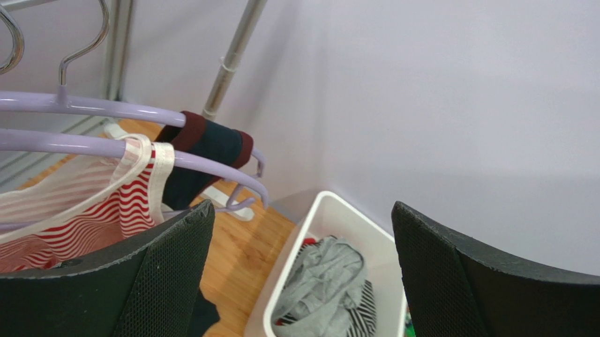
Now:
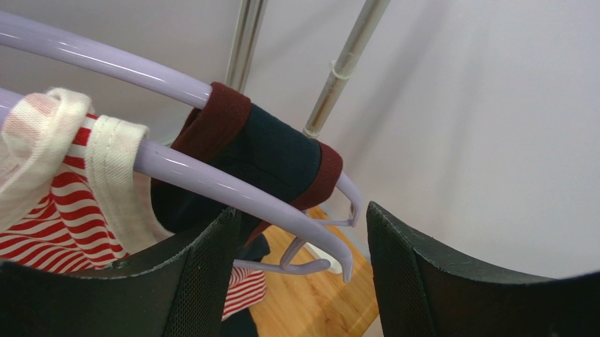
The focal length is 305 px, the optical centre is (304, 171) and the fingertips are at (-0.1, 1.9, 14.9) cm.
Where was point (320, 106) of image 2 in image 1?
[216, 92]
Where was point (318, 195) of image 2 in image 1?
[242, 161]
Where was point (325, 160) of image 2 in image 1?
[244, 141]
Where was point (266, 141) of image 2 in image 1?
[212, 139]
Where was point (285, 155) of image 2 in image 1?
[223, 144]
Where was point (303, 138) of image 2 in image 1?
[232, 132]
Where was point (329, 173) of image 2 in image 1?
[247, 147]
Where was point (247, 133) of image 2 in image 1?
[202, 137]
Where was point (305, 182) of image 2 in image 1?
[234, 155]
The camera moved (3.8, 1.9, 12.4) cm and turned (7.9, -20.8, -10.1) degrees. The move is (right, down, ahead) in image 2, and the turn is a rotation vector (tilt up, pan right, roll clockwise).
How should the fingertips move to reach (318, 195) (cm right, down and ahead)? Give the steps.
In image 1: (242, 161)
Lens distortion: small
Without the rotation = (242, 161) rotated by (-7.9, 20.8, 10.1) degrees = (353, 202)
Shift in x = 353 - 318 = 35 px
Pixels from centre = 353 - 304 = 49 px
Depth = (focal length · move right - pixels from centre · move ahead) / shift = (305 · 3.8 - 49 · 12.4) / 35 = (1159 - 607.6) / 35 = 551.4 / 35 = 15.8 cm
Right of the camera = (x - centre x) · depth / focal length = (318 - 304) · 15.8 / 305 = 0.7 cm
Down from the camera = (y - centre y) · depth / focal length = (195 - 171) · 15.8 / 305 = 1.2 cm
Offset = (right, down, depth) - fingertips = (0.7, 1.2, 15.8) - (-0.1, 1.9, 14.9) = (0.8, -0.7, 0.9) cm
If I closed now, would that point be between the fingertips? maybe
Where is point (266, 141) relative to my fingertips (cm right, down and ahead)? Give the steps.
In image 1: (212, 139)
Lens distortion: small
Without the rotation = (212, 139) rotated by (-7.9, 20.8, 10.1) degrees = (328, 176)
Shift in x = 328 - 266 = 62 px
Pixels from centre = 328 - 304 = 24 px
Depth = (focal length · move right - pixels from centre · move ahead) / shift = (305 · 3.8 - 24 · 12.4) / 62 = (1159 - 297.6) / 62 = 861.4 / 62 = 13.9 cm
Right of the camera = (x - centre x) · depth / focal length = (266 - 304) · 13.9 / 305 = -1.7 cm
Down from the camera = (y - centre y) · depth / focal length = (141 - 171) · 13.9 / 305 = -1.4 cm
Offset = (right, down, depth) - fingertips = (-1.7, -1.4, 13.9) - (-0.1, 1.9, 14.9) = (-1.6, -3.3, -1.0) cm
If I closed now, would that point be between the fingertips? no
